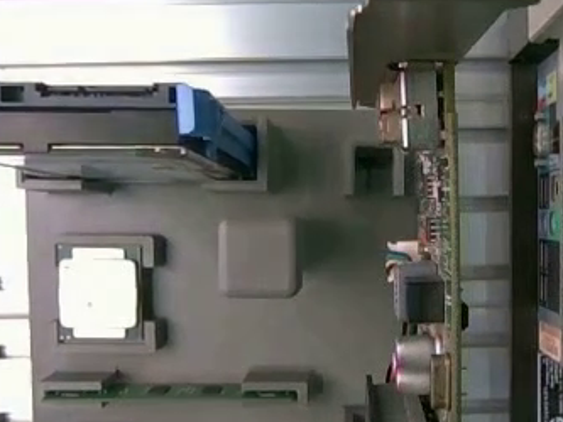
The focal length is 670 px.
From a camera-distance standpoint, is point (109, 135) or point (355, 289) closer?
point (109, 135)

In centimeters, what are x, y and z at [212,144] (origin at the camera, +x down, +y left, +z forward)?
(-2.5, 2.5, 26.0)

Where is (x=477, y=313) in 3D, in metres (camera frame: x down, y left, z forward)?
(0.059, -0.114, 0.374)

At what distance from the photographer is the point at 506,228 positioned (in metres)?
0.372

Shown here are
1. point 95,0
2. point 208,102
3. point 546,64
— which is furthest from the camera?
point 95,0

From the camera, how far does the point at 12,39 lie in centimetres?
40.9

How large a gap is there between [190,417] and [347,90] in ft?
0.680

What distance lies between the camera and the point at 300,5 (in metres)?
0.389

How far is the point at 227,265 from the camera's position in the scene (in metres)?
0.243

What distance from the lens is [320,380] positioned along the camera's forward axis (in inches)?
14.84

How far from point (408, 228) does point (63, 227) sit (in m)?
0.194

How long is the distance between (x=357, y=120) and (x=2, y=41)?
0.678 ft

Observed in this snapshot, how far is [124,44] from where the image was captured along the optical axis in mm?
401

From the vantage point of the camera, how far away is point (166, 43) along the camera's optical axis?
398mm

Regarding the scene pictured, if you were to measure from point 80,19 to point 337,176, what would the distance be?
6.72 inches

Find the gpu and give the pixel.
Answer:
[435,279]

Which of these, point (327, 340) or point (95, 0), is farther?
point (95, 0)

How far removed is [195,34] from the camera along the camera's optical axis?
39.6 centimetres
